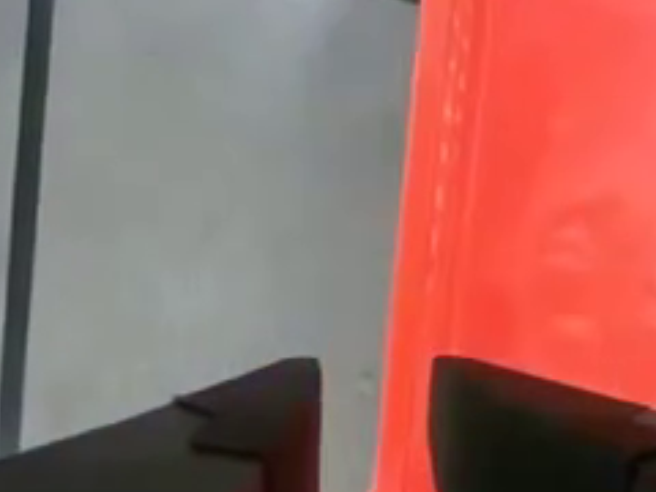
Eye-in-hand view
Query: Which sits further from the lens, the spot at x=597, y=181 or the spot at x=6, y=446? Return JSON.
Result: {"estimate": "spot at x=6, y=446"}
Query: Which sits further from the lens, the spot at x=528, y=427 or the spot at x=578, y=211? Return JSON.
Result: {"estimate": "spot at x=578, y=211"}
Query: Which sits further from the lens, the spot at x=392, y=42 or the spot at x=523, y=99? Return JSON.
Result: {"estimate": "spot at x=392, y=42"}
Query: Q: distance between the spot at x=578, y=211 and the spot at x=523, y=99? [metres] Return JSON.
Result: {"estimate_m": 0.03}
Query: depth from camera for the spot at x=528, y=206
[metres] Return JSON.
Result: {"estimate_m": 0.19}
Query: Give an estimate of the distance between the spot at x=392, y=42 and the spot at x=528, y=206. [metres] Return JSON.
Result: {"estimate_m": 0.87}
